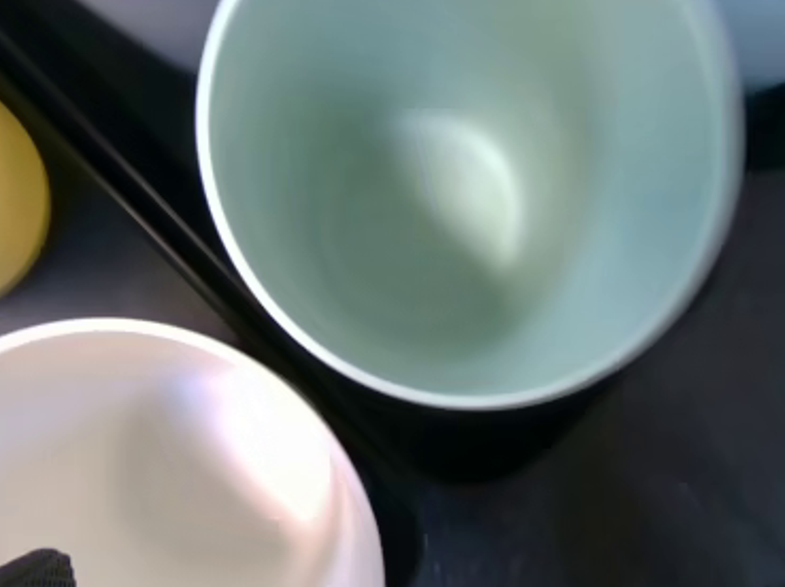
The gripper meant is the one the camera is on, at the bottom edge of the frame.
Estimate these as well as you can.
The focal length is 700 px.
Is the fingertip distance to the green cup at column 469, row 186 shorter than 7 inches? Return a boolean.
True
